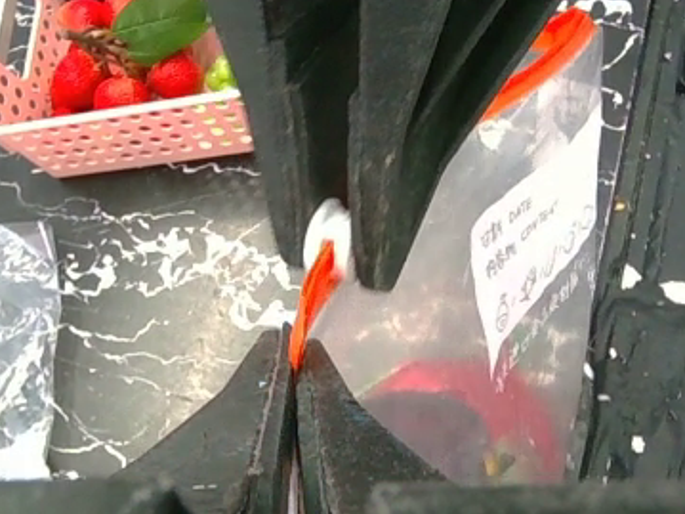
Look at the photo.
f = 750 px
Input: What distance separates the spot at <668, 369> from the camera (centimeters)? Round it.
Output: 42 cm
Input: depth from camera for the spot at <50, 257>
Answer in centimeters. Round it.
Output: 53 cm
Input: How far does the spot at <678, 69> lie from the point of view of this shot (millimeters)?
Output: 480 mm
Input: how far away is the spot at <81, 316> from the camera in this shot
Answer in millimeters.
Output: 508 mm
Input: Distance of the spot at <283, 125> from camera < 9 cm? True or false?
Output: False
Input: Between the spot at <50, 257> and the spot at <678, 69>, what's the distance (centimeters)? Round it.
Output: 44 cm
